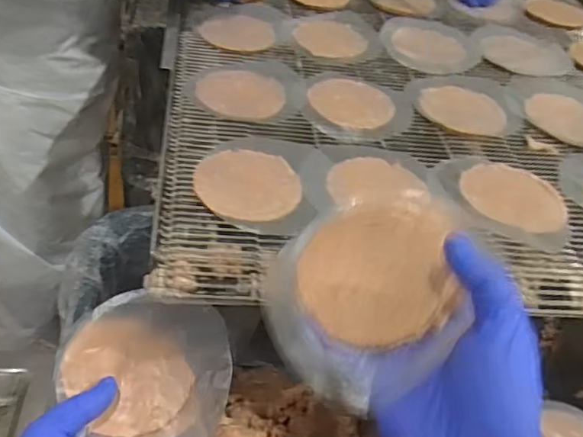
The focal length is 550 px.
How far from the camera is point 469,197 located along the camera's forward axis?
485 mm

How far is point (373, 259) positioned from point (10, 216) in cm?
56.0

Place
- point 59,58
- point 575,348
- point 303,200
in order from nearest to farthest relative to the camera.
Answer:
point 303,200 < point 59,58 < point 575,348

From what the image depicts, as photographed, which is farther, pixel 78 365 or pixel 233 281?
pixel 233 281

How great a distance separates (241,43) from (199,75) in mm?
93

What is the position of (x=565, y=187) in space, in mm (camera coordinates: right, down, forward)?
(242, -28, 515)

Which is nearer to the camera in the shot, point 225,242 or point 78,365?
point 78,365

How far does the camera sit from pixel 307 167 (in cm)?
47.2

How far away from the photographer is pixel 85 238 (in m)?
0.61

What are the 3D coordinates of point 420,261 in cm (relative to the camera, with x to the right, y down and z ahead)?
(7.0, 2.3, 31.0)

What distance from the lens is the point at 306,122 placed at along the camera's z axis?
1.749 feet

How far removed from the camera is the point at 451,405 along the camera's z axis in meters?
0.25

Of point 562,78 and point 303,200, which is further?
point 562,78

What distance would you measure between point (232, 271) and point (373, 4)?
50.7 cm

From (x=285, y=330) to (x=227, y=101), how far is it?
298 millimetres

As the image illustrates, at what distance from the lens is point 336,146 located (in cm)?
51.7

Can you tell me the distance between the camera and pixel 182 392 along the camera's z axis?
37.7 cm

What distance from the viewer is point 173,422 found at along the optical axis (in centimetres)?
36.1

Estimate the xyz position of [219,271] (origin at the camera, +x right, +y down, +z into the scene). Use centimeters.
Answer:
(-5.4, 3.8, 39.7)

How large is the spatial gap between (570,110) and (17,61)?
0.62 metres

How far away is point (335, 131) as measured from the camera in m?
0.53

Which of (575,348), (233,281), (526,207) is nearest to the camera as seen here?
(233,281)

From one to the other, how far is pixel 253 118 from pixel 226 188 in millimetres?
114
